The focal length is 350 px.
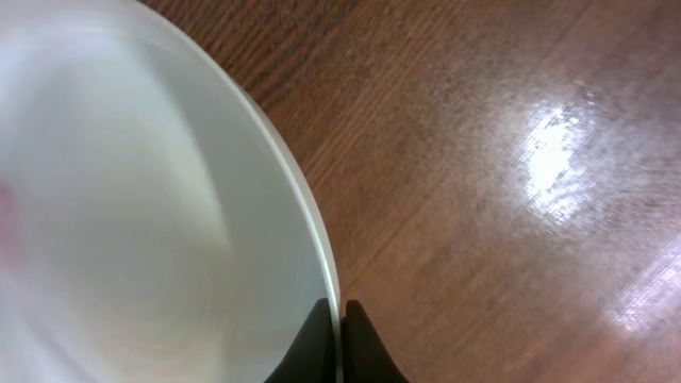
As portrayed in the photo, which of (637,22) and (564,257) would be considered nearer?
(637,22)

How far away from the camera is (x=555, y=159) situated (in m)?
0.164

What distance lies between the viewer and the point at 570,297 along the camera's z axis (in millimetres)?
183

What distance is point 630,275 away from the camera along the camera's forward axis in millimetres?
180

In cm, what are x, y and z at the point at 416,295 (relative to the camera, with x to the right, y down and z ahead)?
(4.1, 5.5, 17.9)

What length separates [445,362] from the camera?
189mm

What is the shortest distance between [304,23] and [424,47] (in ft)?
0.172

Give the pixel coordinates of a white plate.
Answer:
[139, 213]

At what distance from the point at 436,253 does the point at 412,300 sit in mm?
28

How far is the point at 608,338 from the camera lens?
19.0 cm

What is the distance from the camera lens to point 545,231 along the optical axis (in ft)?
0.568

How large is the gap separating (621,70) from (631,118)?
23mm

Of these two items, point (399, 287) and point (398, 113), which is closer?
point (398, 113)

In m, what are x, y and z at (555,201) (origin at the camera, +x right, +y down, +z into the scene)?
(0.108, 0.006, 0.170)

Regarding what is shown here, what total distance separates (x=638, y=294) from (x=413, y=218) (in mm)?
132

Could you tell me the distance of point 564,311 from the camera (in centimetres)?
18.5

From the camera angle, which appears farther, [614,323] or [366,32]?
[614,323]

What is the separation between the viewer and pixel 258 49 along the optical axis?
0.480 feet
